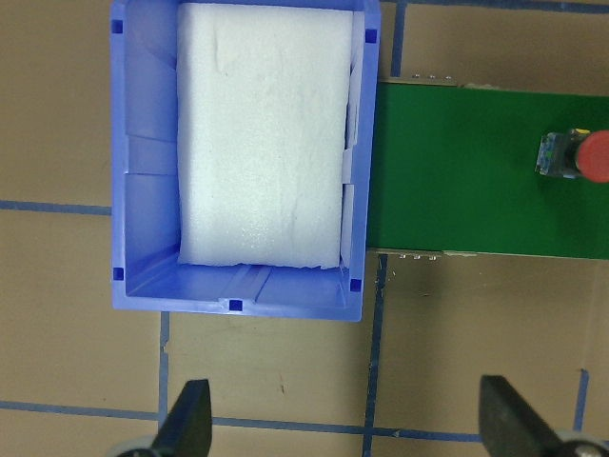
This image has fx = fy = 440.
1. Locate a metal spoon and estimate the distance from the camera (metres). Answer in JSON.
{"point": null, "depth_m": null}
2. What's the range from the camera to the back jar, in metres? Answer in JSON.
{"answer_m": null}
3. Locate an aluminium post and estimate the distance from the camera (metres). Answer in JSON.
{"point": null, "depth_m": null}
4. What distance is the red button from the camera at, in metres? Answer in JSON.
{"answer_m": 0.321}
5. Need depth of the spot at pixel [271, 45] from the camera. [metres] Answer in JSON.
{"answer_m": 0.430}
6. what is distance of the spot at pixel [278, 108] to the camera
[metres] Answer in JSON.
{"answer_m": 0.436}
